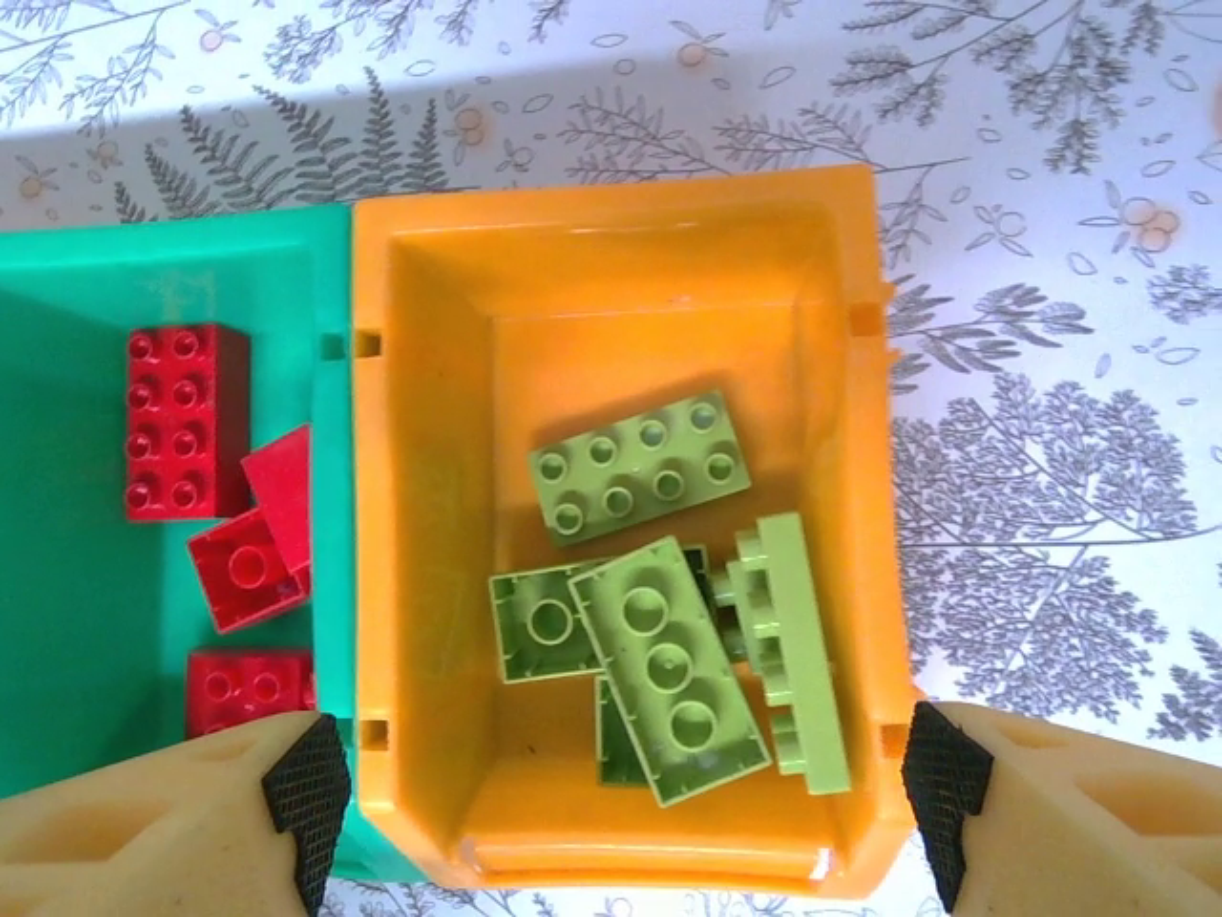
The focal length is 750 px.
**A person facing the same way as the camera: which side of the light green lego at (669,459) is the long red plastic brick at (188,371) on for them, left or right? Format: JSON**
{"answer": "left"}

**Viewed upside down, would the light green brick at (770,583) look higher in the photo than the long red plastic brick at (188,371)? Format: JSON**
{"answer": "yes"}

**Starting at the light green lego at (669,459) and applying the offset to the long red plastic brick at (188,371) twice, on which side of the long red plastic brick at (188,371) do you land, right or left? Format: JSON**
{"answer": "left"}

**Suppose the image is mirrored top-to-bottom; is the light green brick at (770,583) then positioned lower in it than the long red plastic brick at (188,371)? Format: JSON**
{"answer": "no"}

